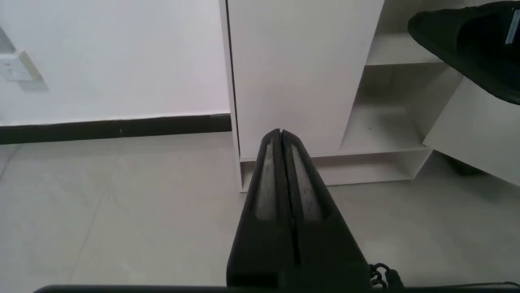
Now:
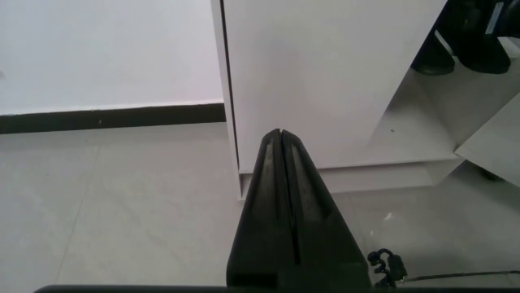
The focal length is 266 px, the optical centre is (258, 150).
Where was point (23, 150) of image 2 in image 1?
[52, 156]
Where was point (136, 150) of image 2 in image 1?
[151, 154]
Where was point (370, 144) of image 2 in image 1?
[351, 138]
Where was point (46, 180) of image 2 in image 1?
[72, 179]
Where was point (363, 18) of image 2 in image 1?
[328, 27]
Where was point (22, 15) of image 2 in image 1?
[71, 41]
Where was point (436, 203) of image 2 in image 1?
[415, 193]
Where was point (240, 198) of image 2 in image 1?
[242, 189]
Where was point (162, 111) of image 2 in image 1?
[174, 120]
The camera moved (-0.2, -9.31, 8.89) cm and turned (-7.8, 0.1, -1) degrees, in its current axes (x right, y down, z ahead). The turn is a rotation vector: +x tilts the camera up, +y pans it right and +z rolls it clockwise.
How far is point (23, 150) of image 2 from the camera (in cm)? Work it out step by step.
In image 1: (52, 156)
Lens distortion: small
Corrected for the turn = (52, 156) rotated by (7.8, -0.1, 1) degrees = (50, 116)
Disparity in y = 116 − 150 = -34 px
Pixels from centre = 116 − 150 = -34 px
Depth = (focal length × move down − pixels from centre × move ahead) ÷ disparity = (266 × (-9.31) − (-34) × 8.89) ÷ (-34) = (-2476.46 − (-302.26)) ÷ (-34) = -2174.2 ÷ (-34) = 63.9 cm
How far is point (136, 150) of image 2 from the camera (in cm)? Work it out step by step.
In image 1: (151, 154)
Lens distortion: small
Corrected for the turn = (151, 154) rotated by (7.8, -0.1, 1) degrees = (150, 116)
Disparity in y = 116 − 150 = -34 px
Pixels from centre = 116 − 150 = -34 px
Depth = (focal length × move down − pixels from centre × move ahead) ÷ disparity = (266 × (-9.31) − (-34) × 8.89) ÷ (-34) = (-2476.46 − (-302.26)) ÷ (-34) = -2174.2 ÷ (-34) = 63.9 cm
